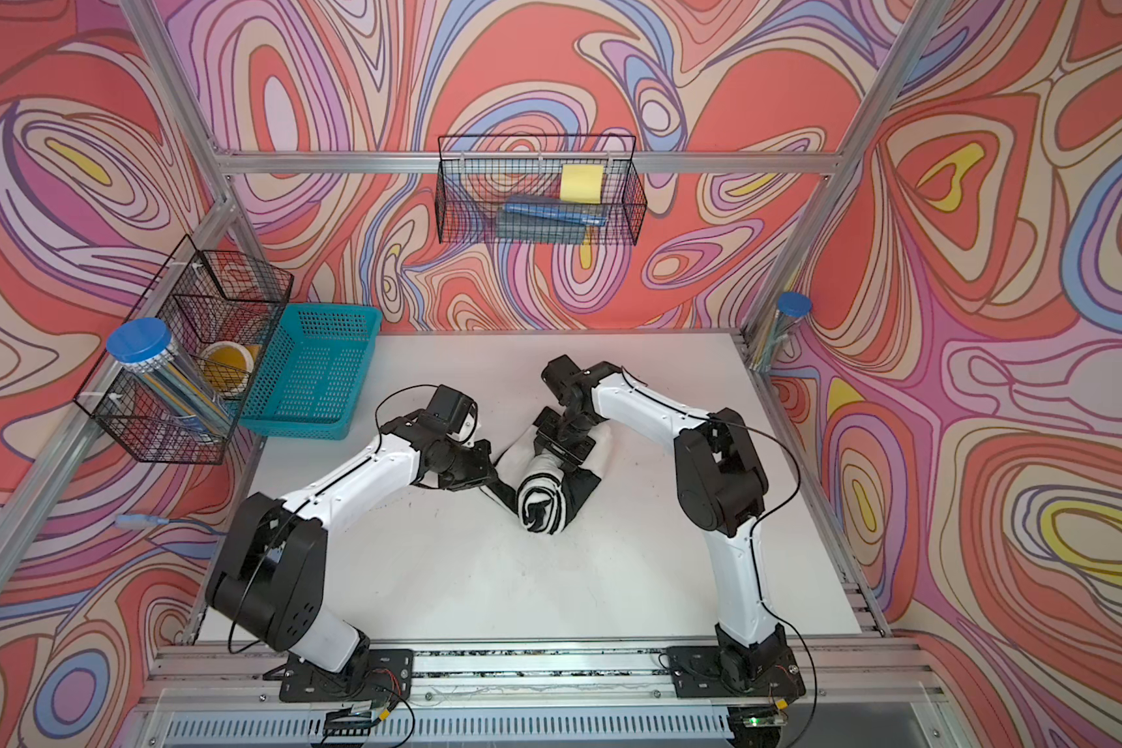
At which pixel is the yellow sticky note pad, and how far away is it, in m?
(579, 183), 0.909 m
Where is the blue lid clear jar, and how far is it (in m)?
(143, 346), 0.574 m
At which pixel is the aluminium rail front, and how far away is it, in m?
(557, 677), 0.760 m
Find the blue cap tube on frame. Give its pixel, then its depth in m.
(791, 308), 1.037 m
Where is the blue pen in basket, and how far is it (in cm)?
(538, 210), 89.4 cm
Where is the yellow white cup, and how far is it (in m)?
(227, 369), 0.716 m
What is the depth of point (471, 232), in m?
1.047
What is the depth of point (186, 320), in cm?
79.2
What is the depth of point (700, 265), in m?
1.119
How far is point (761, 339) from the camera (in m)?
1.117
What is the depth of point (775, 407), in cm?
113.0
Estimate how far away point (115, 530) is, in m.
0.690
